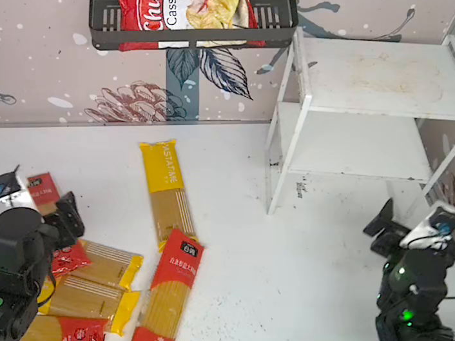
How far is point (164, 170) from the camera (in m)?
1.109
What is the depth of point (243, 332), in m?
0.883
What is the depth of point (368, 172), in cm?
91.9
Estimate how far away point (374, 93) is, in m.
0.822
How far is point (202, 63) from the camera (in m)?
1.154
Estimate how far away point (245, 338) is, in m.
0.878
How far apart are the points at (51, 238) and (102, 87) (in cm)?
58.8
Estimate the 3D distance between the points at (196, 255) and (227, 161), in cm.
28.6
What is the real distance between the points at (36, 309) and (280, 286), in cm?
51.5
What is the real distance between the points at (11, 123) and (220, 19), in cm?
66.6
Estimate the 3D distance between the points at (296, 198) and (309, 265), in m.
0.176
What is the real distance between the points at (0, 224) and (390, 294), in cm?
56.8
